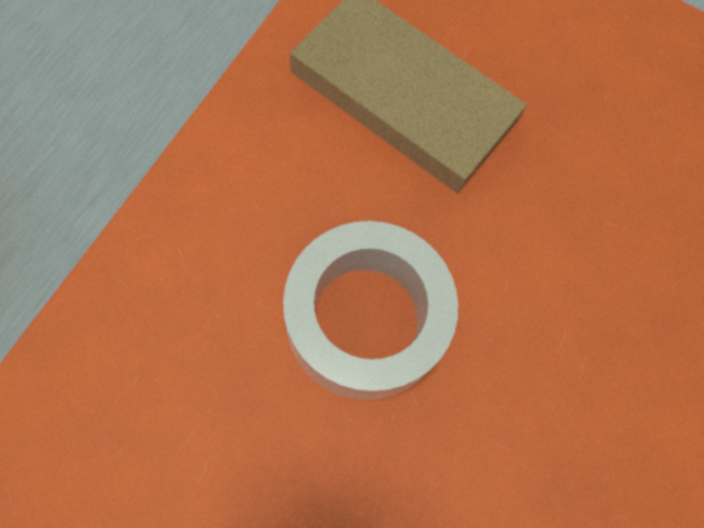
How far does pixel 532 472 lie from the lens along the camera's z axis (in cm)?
45.4

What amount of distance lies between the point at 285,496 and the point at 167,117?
3.081ft

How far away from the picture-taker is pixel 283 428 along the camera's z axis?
453mm

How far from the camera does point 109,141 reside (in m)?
1.20

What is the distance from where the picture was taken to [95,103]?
4.006ft

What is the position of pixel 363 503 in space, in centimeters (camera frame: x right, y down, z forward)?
(0.8, 16.0, 44.1)

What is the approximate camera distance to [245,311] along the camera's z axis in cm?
47.8

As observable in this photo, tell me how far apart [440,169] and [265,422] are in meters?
0.23

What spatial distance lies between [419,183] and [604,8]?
24.3 centimetres

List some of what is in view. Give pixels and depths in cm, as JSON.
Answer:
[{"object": "box", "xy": [407, 89], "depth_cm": 51.5}]

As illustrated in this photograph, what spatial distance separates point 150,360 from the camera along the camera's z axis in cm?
46.3

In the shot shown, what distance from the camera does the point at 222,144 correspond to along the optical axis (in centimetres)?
52.0

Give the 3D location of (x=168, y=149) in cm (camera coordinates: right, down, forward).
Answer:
(-14.3, -9.0, 51.6)

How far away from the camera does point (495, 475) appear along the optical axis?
0.45 meters

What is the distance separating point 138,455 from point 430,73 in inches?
13.99
